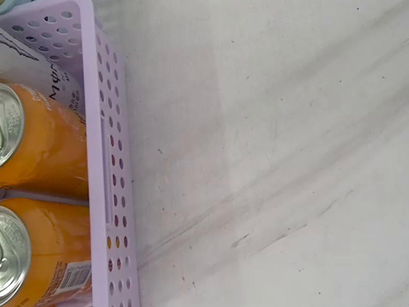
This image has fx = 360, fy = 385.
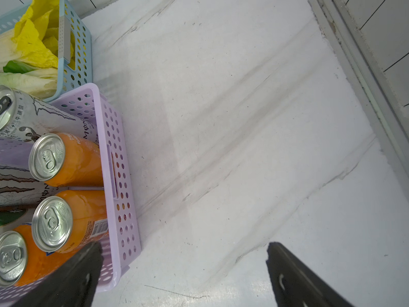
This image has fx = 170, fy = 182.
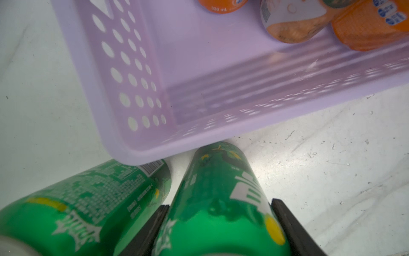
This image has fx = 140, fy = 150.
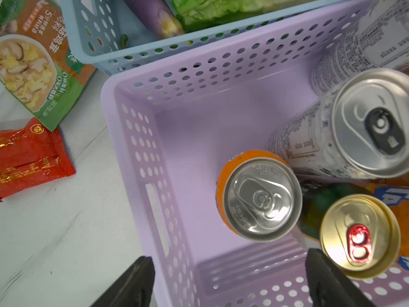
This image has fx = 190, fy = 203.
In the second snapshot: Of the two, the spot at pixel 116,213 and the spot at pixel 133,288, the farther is the spot at pixel 133,288.
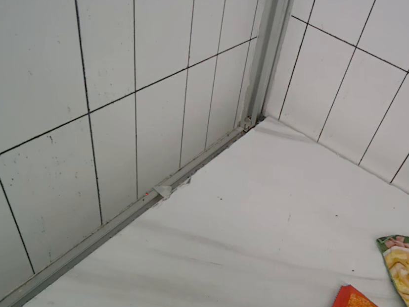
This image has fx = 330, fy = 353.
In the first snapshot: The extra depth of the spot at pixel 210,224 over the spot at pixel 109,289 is 48 mm.
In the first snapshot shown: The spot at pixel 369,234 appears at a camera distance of 262 mm.
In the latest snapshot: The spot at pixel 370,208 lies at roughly 417 mm from the camera.
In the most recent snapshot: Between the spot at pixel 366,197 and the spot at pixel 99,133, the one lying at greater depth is the spot at pixel 366,197.
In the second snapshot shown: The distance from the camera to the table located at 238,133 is 280 mm.
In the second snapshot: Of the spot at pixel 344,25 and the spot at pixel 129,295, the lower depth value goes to the spot at pixel 129,295.
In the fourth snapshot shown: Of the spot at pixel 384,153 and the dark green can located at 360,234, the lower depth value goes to the spot at pixel 384,153.
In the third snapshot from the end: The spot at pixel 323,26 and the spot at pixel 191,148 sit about 135 mm from each other.
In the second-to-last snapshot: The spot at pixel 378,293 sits 158 mm from the camera.
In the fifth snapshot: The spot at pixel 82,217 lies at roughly 362 mm from the camera.
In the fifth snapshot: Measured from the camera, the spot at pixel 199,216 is 369 mm away.
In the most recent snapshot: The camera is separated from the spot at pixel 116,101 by 346 mm.
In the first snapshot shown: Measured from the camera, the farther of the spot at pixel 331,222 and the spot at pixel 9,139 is the spot at pixel 331,222.
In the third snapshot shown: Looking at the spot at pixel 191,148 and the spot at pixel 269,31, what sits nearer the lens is the spot at pixel 191,148.
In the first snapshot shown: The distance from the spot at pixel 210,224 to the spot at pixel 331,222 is 95 mm.
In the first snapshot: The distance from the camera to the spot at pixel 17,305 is 207 mm.
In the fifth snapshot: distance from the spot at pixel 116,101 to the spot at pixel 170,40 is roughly 84 mm
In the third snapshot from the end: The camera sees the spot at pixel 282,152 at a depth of 159 mm.
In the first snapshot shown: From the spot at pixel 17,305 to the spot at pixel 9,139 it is 90 mm.
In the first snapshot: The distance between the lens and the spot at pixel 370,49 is 288 mm.
